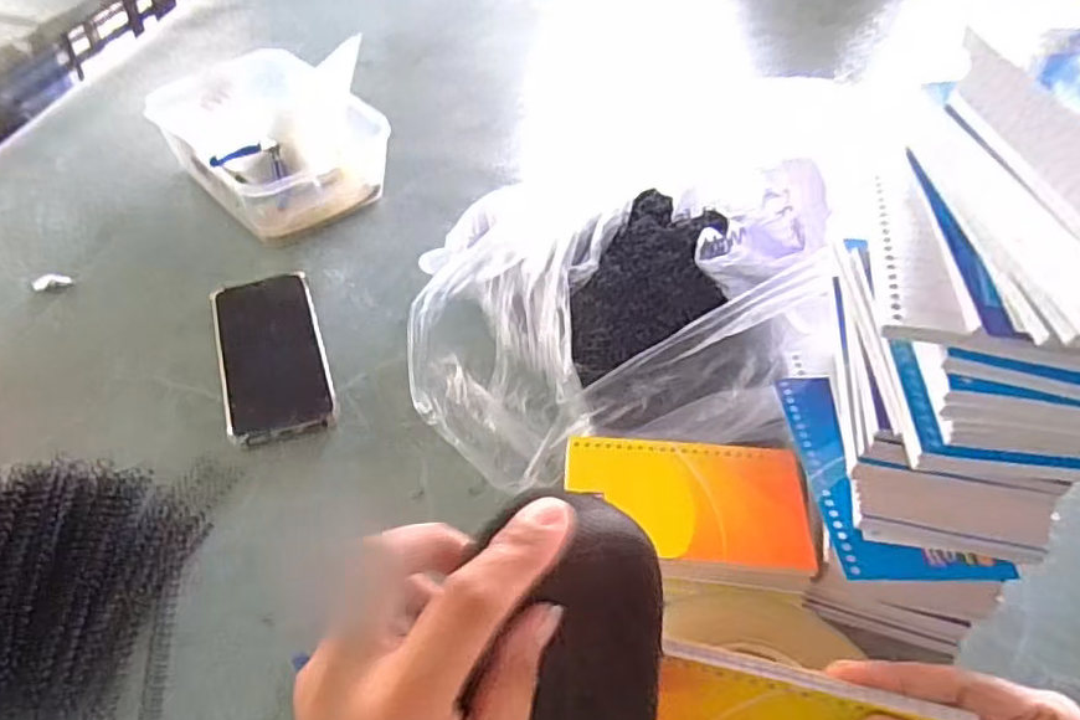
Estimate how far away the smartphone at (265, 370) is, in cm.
57.3
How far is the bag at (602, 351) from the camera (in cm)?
51.2
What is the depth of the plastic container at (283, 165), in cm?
71.8
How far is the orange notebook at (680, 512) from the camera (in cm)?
41.4
